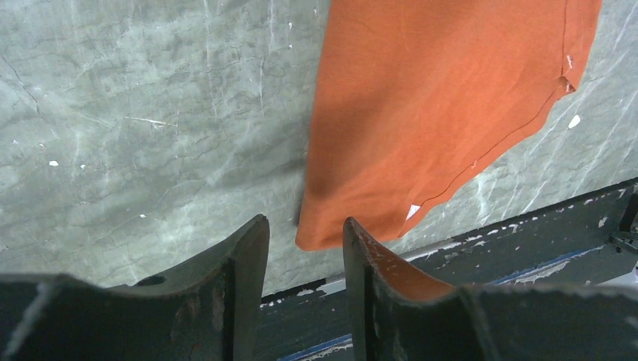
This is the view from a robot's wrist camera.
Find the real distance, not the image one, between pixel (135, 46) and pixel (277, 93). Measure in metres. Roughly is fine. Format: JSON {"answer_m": 0.06}
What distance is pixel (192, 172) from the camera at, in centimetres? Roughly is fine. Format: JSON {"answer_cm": 17}
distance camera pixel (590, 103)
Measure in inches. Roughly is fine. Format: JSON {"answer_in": 9}
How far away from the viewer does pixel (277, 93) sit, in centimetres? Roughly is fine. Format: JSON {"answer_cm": 16}
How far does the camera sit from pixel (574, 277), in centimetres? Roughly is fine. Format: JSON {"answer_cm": 33}
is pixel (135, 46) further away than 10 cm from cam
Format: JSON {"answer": true}
